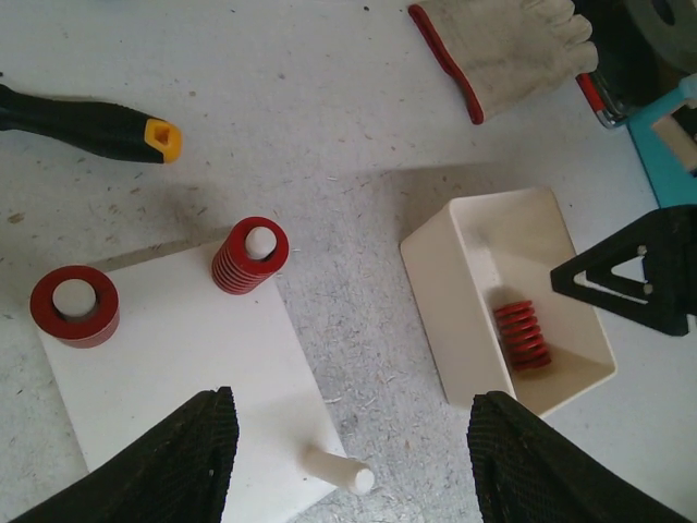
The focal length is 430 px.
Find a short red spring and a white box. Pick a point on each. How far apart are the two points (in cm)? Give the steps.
Short red spring: pixel (521, 332), depth ≈ 33.2 cm
White box: pixel (485, 255), depth ≈ 36.2 cm
Difference in the image plane ≈ 6.4 cm
Depth difference = 36.2 - 33.2 = 3.0 cm
Total distance = sqrt(difference in the image plane^2 + depth difference^2) = sqrt(6.4^2 + 3.0^2) = 7.1 cm
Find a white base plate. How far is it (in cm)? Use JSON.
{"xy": [187, 338], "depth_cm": 22.8}
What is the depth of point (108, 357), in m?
0.21
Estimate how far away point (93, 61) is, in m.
0.26
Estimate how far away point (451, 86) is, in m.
0.41
